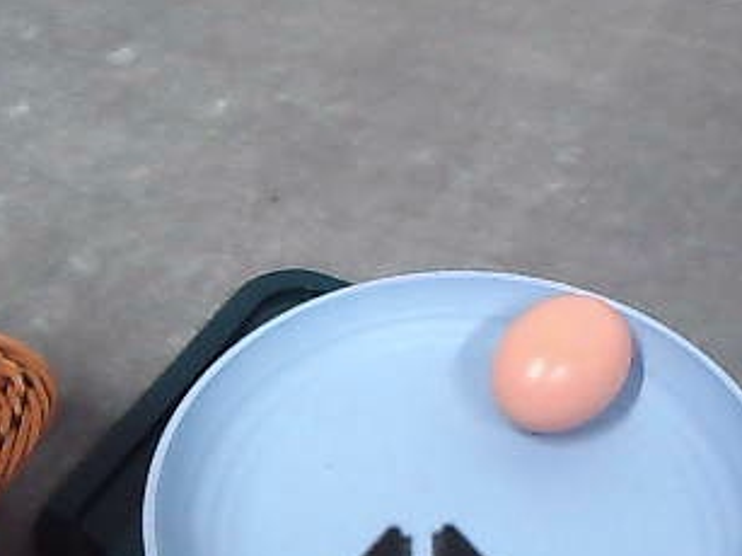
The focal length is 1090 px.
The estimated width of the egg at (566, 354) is 5 cm.
